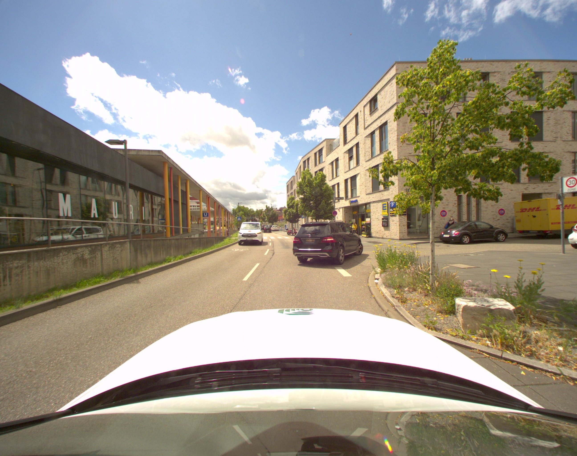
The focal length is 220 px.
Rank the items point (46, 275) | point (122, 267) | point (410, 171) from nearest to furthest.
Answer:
point (410, 171), point (46, 275), point (122, 267)

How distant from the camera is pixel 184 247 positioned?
35.8 feet

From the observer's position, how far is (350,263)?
28.3 feet

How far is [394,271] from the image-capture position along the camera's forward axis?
5544 millimetres

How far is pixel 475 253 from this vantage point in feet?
32.3

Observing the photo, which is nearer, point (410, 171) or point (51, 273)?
point (410, 171)

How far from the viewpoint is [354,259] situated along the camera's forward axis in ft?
32.0

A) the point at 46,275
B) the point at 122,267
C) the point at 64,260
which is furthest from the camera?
the point at 122,267

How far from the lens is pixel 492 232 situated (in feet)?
46.4

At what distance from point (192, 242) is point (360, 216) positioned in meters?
20.2

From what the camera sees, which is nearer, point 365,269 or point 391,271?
point 391,271

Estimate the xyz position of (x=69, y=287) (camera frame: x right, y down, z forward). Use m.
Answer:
(-5.31, 1.43, 5.14)

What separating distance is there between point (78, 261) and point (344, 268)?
7.68 meters

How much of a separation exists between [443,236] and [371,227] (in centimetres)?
736

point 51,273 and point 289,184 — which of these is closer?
point 51,273

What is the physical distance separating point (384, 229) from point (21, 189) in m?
22.1

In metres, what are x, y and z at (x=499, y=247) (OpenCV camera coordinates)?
(11.07, 1.12, 11.57)

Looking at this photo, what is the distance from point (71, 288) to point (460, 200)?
23.5 metres

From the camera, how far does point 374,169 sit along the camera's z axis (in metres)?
4.24

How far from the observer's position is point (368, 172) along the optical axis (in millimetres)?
4246

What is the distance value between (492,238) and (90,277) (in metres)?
20.2

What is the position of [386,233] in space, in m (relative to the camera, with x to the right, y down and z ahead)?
(8.54, 0.62, 19.59)

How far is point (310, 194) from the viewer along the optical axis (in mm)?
18089
